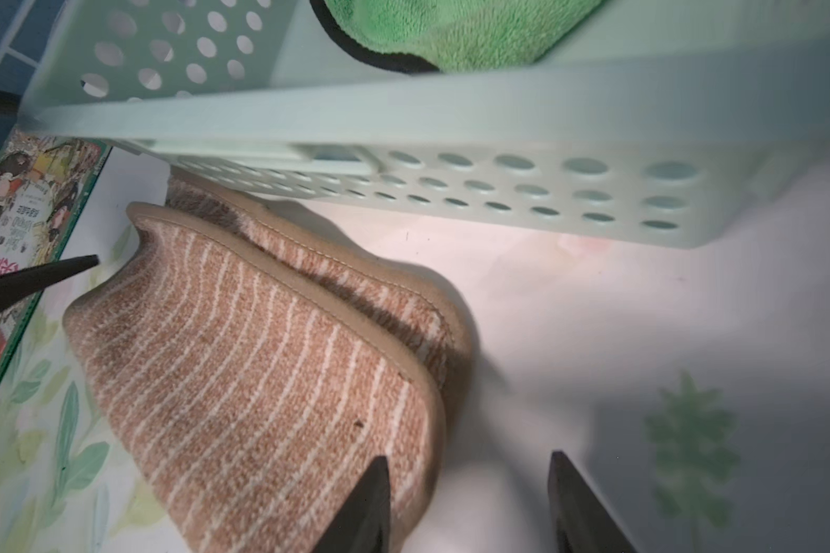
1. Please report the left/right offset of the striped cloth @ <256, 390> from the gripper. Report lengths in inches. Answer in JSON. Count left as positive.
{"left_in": 3.4}
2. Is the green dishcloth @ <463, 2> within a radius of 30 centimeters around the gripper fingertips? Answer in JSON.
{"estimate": true}
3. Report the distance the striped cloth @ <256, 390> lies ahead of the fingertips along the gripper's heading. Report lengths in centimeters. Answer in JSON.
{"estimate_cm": 4.7}
